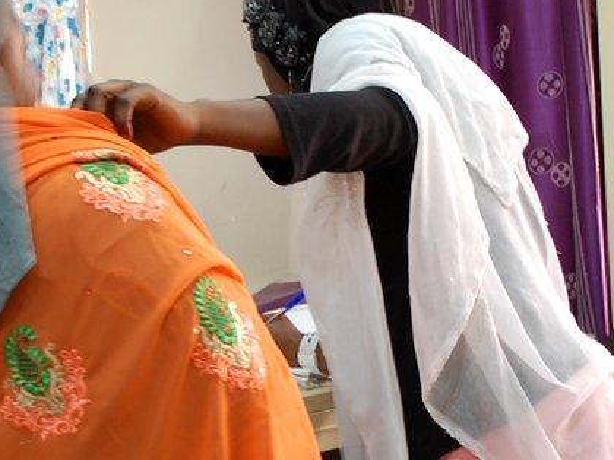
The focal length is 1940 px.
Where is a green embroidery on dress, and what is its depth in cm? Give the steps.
Location: (28, 362)
Endpoints: (16, 329), (40, 395)
Size in pixels = √((40 - 16)² + (395 - 329)²) = 70 px
True size ≈ 6.9 cm
Depth = focal length × true size / size in pixels = 1940 × 6.9 / 70 = 191.2 cm
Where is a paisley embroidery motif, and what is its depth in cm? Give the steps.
Location: (43, 386)
Endpoints: (19, 327), (62, 434)
Size in pixels = √((62 - 19)² + (434 - 327)²) = 115 px
True size ≈ 11.4 cm
Depth = focal length × true size / size in pixels = 1940 × 11.4 / 115 = 192.3 cm
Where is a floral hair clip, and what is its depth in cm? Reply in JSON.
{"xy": [275, 32], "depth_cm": 297.4}
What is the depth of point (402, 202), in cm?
256.9
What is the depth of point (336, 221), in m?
2.65
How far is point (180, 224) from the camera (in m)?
1.96
